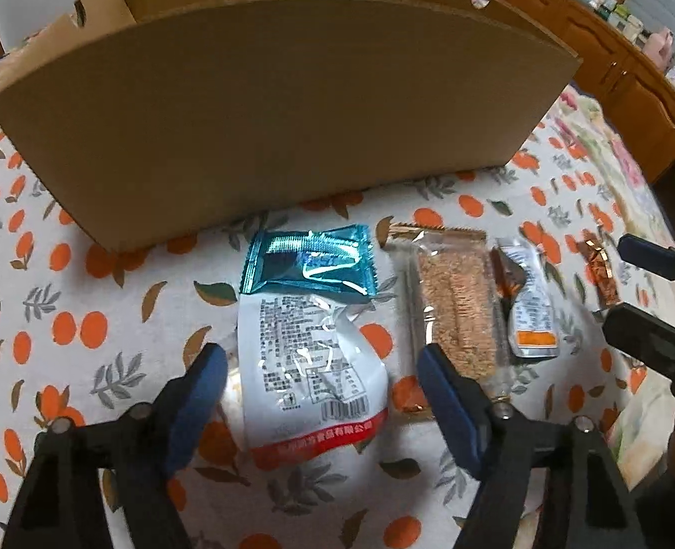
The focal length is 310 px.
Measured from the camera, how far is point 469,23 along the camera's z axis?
8.4 cm

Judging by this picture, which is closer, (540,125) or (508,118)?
(508,118)

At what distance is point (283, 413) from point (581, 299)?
0.236m

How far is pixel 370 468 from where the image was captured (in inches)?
5.03

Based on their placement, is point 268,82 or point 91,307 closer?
point 268,82

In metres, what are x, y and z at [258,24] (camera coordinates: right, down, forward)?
(-0.023, -0.074, 0.066)

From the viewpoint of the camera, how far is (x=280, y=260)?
0.149m

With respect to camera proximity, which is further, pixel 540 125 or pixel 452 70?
pixel 540 125

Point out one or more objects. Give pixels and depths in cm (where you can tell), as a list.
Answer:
- wooden sideboard (628, 50)
- red band (319, 440)
- silver sachet (533, 310): 16.1 cm
- small orange candy (599, 272)
- orange-print bedspread (76, 325): 12.6 cm
- teal foil packet (309, 263): 15.0 cm

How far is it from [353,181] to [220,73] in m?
0.108

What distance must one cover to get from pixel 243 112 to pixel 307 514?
6.93 inches

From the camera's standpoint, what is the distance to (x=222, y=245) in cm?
16.2

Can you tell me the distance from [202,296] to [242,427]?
0.069 m

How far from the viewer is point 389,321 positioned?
160 millimetres

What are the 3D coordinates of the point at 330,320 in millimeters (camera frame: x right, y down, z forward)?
(-3, 20, 135)

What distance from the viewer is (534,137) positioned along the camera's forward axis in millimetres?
272

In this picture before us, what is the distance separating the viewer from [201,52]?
68 millimetres

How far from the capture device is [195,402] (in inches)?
3.14
